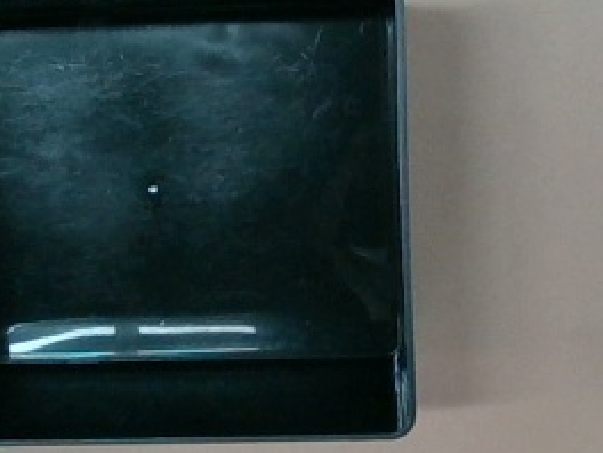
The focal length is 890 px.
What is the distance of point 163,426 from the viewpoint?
48.0 cm

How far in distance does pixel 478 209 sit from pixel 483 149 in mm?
36

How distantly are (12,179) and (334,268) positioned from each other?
19.7 cm

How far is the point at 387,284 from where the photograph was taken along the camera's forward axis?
528 mm

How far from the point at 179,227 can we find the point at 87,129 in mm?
77

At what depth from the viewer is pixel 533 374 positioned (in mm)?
546

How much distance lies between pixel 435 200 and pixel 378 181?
0.133 feet

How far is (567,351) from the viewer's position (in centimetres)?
53.9

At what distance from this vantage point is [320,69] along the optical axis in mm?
504

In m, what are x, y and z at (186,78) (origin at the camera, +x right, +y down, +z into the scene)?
(-0.065, -0.084, 0.515)

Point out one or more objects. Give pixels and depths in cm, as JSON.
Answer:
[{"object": "glossy black box", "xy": [113, 202], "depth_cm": 53.7}]

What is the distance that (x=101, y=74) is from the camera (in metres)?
0.520

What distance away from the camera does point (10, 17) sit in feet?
1.643

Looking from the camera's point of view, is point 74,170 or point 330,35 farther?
point 74,170

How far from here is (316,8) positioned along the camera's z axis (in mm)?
484

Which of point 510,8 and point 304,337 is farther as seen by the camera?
point 304,337

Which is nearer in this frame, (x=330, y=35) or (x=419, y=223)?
(x=330, y=35)

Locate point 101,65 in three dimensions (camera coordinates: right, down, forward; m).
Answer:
(-0.113, -0.092, 0.519)
